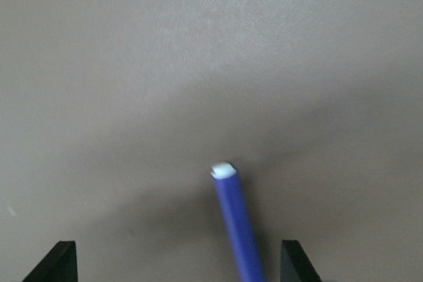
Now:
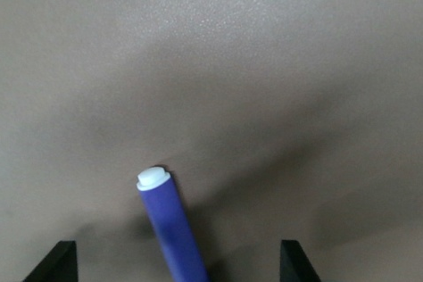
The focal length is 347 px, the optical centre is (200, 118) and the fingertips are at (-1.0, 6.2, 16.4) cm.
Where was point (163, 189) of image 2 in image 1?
[230, 179]
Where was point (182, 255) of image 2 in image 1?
[240, 228]
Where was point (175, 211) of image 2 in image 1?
[237, 194]
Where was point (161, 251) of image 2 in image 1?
[225, 225]
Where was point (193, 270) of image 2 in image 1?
[246, 240]
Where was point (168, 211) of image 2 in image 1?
[232, 194]
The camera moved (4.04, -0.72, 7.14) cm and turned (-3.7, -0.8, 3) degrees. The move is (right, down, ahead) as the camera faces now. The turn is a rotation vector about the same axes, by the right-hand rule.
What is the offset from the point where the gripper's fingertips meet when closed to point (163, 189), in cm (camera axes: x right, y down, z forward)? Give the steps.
In image 1: (230, 179)
Lens distortion: small
Without the rotation = (230, 179) rotated by (3.7, 0.8, -3) degrees = (237, 154)
Parallax in x = 237 − 163 = 74 px
Pixels from centre = 237 − 200 = 37 px
Depth = (focal length × move right − pixels from centre × move ahead) ÷ parallax = (347 × 4.04 − 37 × 7.14) ÷ 74 = (1401.88 − 264.18) ÷ 74 = 1137.7 ÷ 74 = 15.4 cm
Right of the camera = (x − centre x) × depth ÷ focal length = (163 − 200) × 15.4 ÷ 347 = -1.6 cm
Down from the camera = (y − centre y) × depth ÷ focal length = (189 − 118) × 15.4 ÷ 347 = 3.2 cm
From the fingertips = (right, down, depth) − fingertips = (-1.6, 3.2, 15.4) − (-1.0, 6.2, 16.4) = (-0.6, -3.0, -1.0) cm
Between the fingers? no
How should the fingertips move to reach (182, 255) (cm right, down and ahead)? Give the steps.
In image 1: (240, 228)
Lens distortion: small
Without the rotation = (240, 228) rotated by (3.7, 0.8, -3) degrees = (249, 202)
Parallax in x = 249 − 182 = 67 px
Pixels from centre = 249 − 200 = 49 px
Depth = (focal length × move right − pixels from centre × move ahead) ÷ parallax = (347 × 4.04 − 49 × 7.14) ÷ 67 = (1401.88 − 349.86) ÷ 67 = 1052.02 ÷ 67 = 15.7 cm
Right of the camera = (x − centre x) × depth ÷ focal length = (182 − 200) × 15.7 ÷ 347 = -0.8 cm
Down from the camera = (y − centre y) × depth ÷ focal length = (255 − 118) × 15.7 ÷ 347 = 6.2 cm
From the fingertips = (right, down, depth) − fingertips = (-0.8, 6.2, 15.7) − (-1.0, 6.2, 16.4) = (0.2, 0.0, -0.7) cm
Between the fingers? yes
